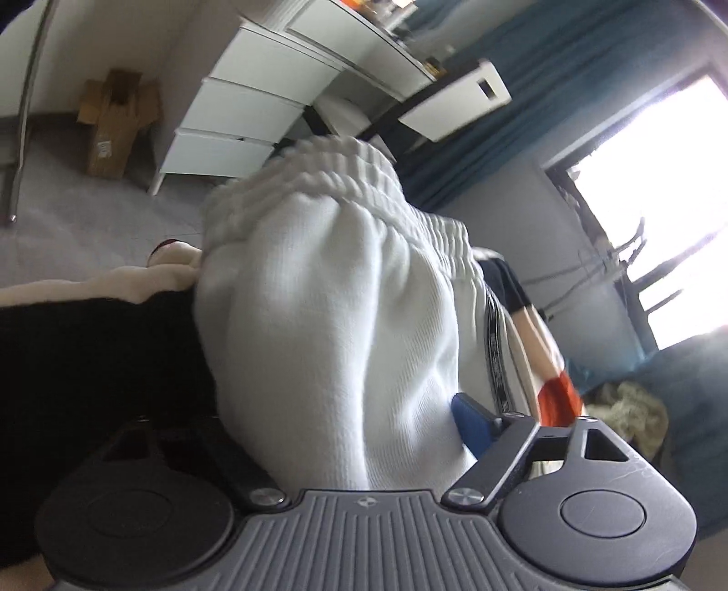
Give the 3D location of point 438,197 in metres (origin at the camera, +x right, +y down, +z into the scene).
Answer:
(0.364, -0.606, 1.653)

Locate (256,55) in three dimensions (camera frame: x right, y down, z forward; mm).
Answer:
(-287, -670, 649)

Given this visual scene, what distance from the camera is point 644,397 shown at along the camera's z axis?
3.699 ft

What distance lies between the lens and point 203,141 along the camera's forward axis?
84.4 centimetres

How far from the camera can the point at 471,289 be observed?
24.3 cm

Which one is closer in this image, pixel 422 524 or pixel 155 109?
pixel 422 524

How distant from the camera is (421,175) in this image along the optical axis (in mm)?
1619

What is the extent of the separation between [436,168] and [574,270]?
2.730ft

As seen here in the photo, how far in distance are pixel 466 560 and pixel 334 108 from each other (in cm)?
138.0

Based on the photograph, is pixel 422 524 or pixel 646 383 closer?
pixel 422 524

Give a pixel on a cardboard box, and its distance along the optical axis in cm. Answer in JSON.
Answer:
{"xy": [114, 123], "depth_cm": 68.1}

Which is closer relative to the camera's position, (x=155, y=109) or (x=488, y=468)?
(x=488, y=468)

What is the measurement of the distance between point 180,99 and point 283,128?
1.182 ft

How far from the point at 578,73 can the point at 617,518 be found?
1.854 metres

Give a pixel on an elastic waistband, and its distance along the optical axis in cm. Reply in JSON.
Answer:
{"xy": [334, 168], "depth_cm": 12.8}

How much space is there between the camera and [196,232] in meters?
1.005

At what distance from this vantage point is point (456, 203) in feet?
5.526

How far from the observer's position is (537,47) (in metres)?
1.167

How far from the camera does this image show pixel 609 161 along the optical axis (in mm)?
1305
